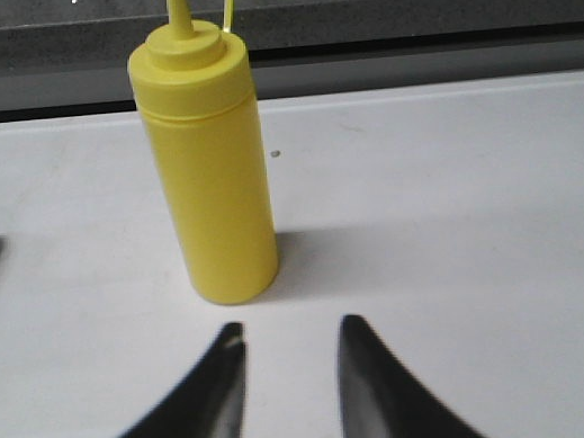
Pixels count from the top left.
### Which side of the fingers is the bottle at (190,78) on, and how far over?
left by 51 mm

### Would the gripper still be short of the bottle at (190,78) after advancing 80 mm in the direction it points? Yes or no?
yes

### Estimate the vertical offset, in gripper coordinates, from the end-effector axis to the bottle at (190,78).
up by 37 mm

